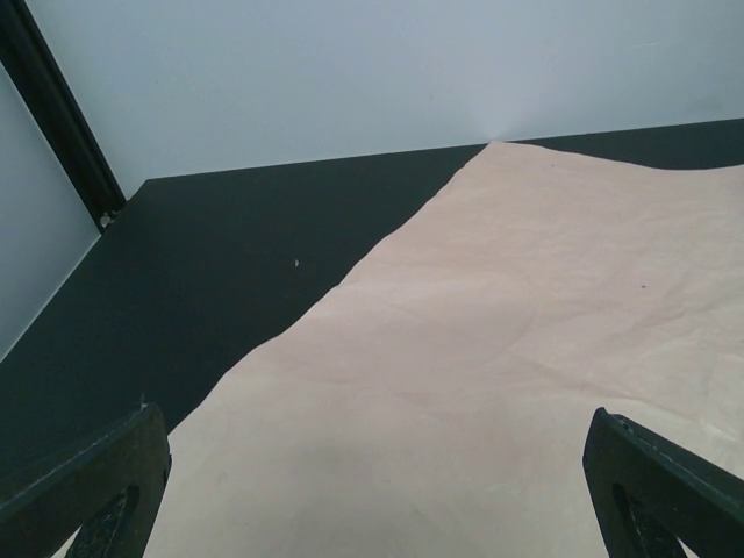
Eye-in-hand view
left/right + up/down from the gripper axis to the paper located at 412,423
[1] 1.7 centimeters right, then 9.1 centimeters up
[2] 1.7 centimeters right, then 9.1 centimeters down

[2]

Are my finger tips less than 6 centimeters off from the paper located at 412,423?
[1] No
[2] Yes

[1]

